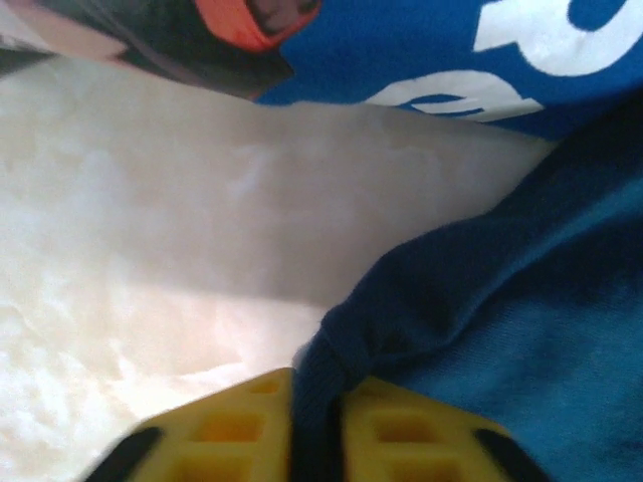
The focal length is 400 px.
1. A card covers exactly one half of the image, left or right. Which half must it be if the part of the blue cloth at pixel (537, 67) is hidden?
Right.
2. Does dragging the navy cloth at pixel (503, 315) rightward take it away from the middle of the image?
Yes.
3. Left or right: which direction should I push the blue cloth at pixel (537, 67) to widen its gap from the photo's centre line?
Right.
